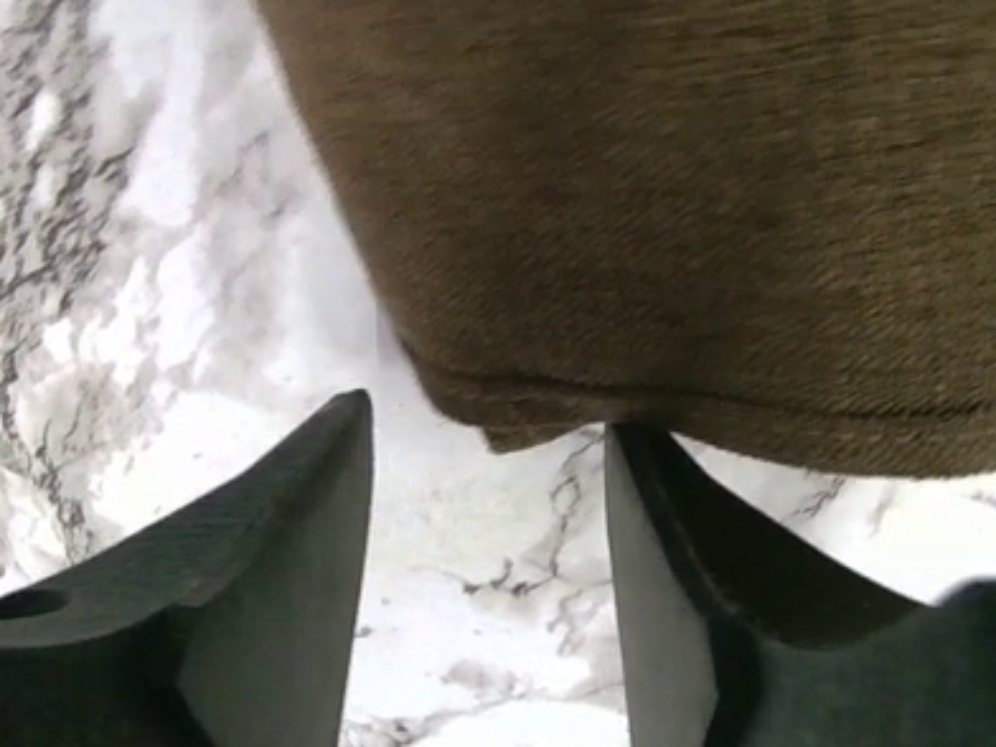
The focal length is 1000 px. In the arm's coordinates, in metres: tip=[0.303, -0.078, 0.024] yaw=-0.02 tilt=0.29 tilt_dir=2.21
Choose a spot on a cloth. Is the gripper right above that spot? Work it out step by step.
Cloth: pixel (702, 3)
Going straight down, the gripper lands at: (486, 420)
Offset right in the picture: about 0.026 m
Offset up in the picture: about 0.074 m
Picture right, in the arm's axes = (cos(yaw), sin(yaw)) = (cos(-0.02), sin(-0.02)) = (1.000, -0.020)
Picture up, in the arm's axes = (-sin(yaw), cos(yaw)) = (0.020, 1.000)
Move = offset right * picture right + offset up * picture up = 0.026 * (1.000, -0.020) + 0.074 * (0.020, 1.000) = (0.027, 0.073) m
Goal = tip + move = (0.303, -0.078) + (0.027, 0.073) = (0.330, -0.005) m
Length of the move = sqrt(0.027^2 + 0.073^2) = 0.078 m
Lined up (within 0.02 m)? 0.078 >= 0.02, so no
